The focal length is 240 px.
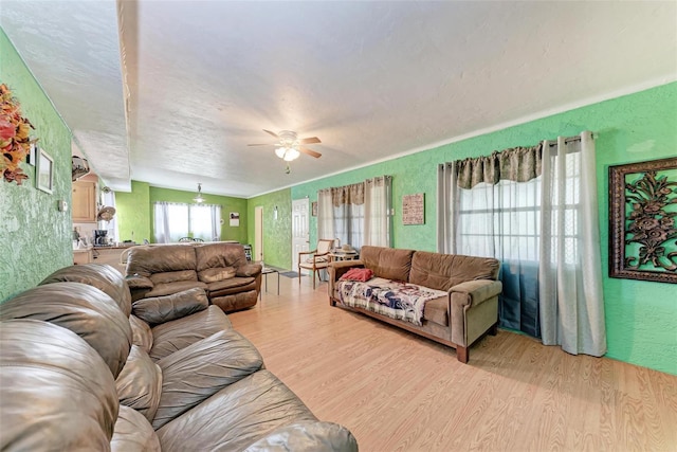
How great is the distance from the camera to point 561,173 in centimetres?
235

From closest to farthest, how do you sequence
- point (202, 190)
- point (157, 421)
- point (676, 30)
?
point (157, 421), point (676, 30), point (202, 190)

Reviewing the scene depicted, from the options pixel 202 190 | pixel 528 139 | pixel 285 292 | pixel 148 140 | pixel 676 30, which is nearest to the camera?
pixel 676 30

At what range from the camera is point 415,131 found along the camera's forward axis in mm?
2977

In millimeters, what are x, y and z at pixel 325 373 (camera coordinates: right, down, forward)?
(-109, 1209, 1994)

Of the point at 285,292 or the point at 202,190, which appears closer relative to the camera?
the point at 285,292

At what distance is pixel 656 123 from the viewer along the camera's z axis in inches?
77.4

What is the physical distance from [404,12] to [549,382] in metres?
2.75

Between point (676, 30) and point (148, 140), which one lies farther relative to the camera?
point (148, 140)

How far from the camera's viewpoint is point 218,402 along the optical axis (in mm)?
1090

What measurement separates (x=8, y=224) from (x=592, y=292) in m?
4.11

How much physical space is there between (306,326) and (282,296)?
135 centimetres

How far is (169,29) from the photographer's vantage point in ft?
4.69

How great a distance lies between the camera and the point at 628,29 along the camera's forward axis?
1.48 m

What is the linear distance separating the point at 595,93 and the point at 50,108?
445 cm

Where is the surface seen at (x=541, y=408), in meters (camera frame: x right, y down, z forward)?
(1.35, 1.21, 1.62)

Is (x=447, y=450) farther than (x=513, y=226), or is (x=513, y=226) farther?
(x=513, y=226)

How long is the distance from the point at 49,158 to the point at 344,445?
2533 millimetres

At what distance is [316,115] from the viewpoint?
2.53m

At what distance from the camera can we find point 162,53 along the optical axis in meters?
1.63

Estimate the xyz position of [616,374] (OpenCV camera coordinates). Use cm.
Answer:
(224, 120, 196)

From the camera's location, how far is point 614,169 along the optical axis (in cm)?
213

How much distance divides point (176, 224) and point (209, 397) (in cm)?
746
